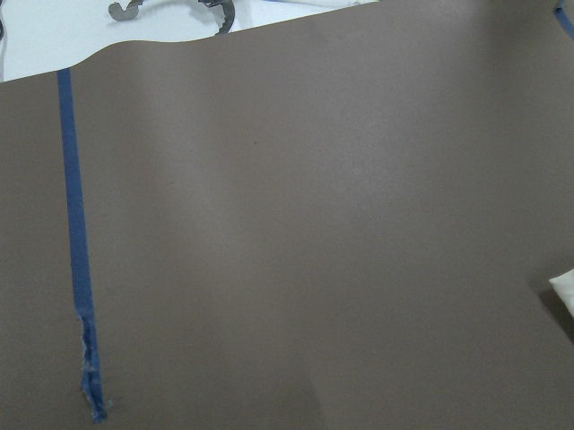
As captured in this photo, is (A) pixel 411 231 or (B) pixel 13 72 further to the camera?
(B) pixel 13 72

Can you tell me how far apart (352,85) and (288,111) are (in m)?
0.055

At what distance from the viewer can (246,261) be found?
9.57 inches

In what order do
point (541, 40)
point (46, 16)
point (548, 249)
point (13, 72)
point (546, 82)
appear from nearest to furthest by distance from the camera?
1. point (548, 249)
2. point (546, 82)
3. point (541, 40)
4. point (13, 72)
5. point (46, 16)

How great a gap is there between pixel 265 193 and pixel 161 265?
7.6cm

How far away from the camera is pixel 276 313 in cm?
22.8

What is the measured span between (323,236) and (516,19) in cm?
26.6

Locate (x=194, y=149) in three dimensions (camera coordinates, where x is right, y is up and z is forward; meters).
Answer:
(-0.063, 0.046, 0.284)

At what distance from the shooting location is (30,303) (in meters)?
0.231

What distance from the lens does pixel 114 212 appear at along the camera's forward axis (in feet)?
0.851

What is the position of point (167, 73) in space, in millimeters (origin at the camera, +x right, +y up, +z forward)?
(-92, 110, 318)

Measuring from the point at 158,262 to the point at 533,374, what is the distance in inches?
8.23

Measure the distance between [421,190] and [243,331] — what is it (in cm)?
14.1

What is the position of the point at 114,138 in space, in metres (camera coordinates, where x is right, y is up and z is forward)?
(-0.120, 0.055, 0.288)

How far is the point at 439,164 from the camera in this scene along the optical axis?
0.276 meters

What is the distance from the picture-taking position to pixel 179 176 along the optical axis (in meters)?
0.273

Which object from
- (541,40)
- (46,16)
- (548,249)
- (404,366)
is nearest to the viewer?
(404,366)

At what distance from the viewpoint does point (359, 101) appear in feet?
0.998

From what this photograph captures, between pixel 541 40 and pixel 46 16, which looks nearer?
pixel 541 40

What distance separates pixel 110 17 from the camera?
515 millimetres

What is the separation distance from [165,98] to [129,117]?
3.0 cm

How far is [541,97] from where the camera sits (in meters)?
0.305

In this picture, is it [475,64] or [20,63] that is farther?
[20,63]
